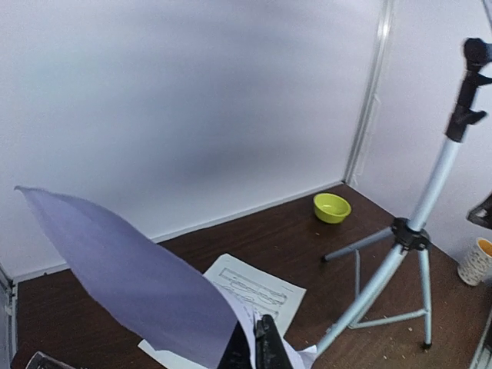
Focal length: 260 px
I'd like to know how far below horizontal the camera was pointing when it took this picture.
31°

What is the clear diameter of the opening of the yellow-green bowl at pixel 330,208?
102 millimeters

